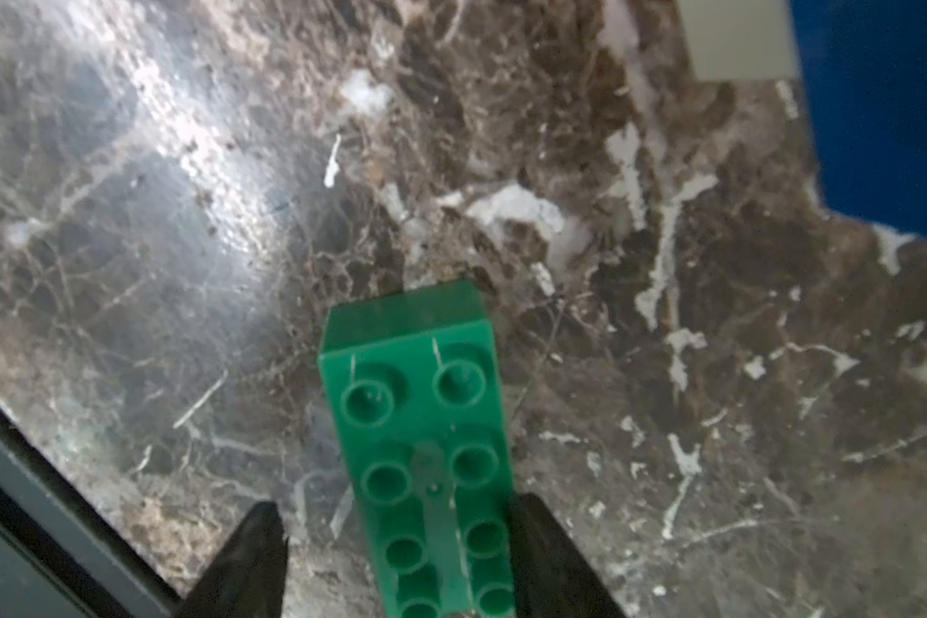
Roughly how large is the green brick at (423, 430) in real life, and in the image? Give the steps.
True size ≈ 6.3 cm
Edges: (394, 296), (463, 611)
Size in the image = √((463 − 394)² + (611 − 296)²) = 322 px
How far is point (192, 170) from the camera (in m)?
0.093
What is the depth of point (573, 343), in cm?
10.7
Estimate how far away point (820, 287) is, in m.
0.105
